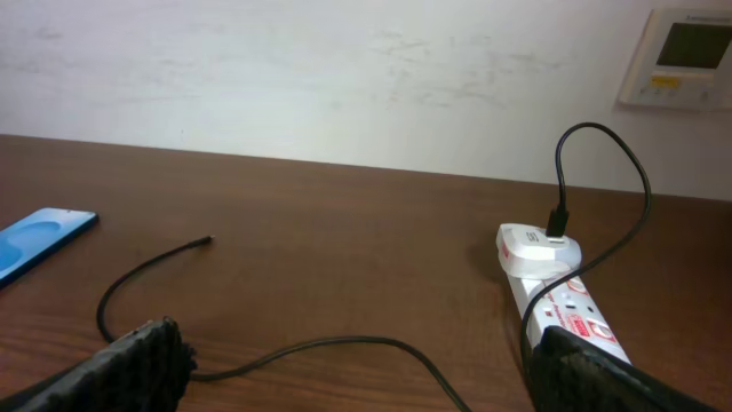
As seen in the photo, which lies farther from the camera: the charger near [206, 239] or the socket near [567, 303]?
the charger
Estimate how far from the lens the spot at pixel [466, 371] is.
about 28.9 centimetres
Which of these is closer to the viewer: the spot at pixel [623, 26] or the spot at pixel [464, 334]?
the spot at pixel [464, 334]
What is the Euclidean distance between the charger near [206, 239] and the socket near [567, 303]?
about 37.2 centimetres
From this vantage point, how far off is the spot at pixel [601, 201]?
about 57.0 centimetres
